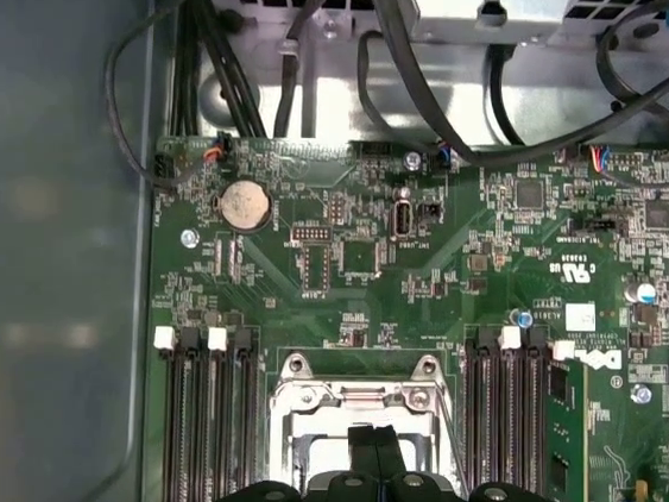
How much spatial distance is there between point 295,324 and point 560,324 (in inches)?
4.48

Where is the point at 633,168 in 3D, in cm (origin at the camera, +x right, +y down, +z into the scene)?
(13.4, -3.7, 20.5)

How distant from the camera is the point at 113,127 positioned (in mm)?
165

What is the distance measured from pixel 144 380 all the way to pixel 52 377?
61mm

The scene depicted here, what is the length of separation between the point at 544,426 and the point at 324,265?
11.2 centimetres

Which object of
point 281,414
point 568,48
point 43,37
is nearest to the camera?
point 43,37

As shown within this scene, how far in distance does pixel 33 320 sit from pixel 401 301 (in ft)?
0.431

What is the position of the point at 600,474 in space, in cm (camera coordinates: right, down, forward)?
(11.4, 9.5, 19.6)

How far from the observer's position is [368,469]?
12.2cm

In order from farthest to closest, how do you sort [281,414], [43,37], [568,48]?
[568,48], [281,414], [43,37]

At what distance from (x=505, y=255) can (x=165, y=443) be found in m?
0.163

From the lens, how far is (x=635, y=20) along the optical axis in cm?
21.5

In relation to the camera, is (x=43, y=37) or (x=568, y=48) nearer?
(x=43, y=37)

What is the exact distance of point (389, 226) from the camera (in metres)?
0.203

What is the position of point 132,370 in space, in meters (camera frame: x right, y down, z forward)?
(-0.081, 0.048, 0.191)

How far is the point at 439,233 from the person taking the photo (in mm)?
203

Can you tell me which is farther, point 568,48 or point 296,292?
point 568,48

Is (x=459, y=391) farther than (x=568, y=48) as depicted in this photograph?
No

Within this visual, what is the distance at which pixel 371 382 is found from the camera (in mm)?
193

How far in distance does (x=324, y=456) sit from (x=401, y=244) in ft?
0.301

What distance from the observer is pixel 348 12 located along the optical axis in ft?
0.708

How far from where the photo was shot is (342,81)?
0.221 m

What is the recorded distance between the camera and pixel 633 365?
0.654ft
